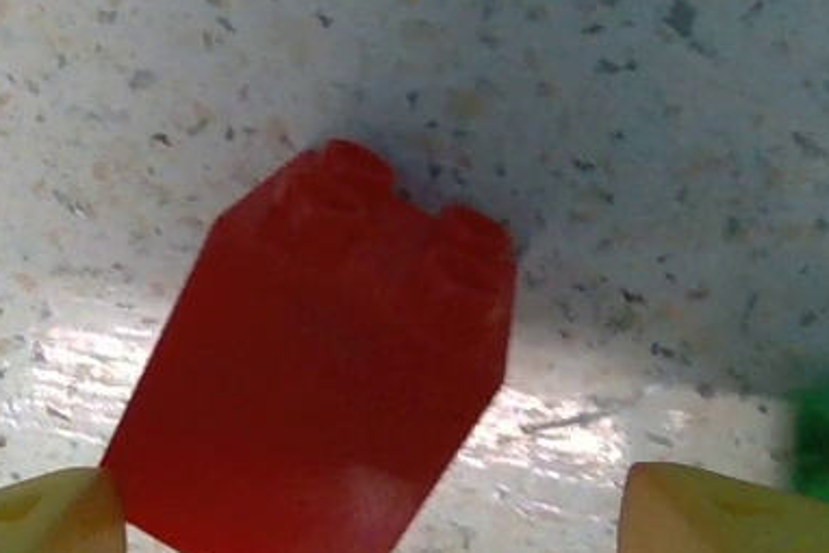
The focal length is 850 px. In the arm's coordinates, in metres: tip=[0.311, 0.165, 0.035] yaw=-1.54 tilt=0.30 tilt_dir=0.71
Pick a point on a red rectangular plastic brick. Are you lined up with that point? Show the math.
Red rectangular plastic brick: pixel (322, 374)
Going straight down, the gripper lands at: (369, 508)
Error right in the picture ≈ -0.003 m
Error up in the picture ≈ 0.019 m
Picture right, in the arm's axes = (cos(yaw), sin(yaw)) = (cos(-1.54), sin(-1.54)) = (0.031, -1.000)
Picture up, in the arm's axes = (-sin(yaw), cos(yaw)) = (1.000, 0.031)
Move = error right · picture right + error up · picture up = -0.003 · (0.031, -1.000) + 0.019 · (1.000, 0.031) = (0.019, 0.004) m
Target = tip + move = (0.311, 0.165) + (0.019, 0.004) = (0.330, 0.169) m
Distance to move = √(0.019² + 0.004²) = 0.019 m
Lined up (within 0.02 m)? 0.019 < 0.02, so yes
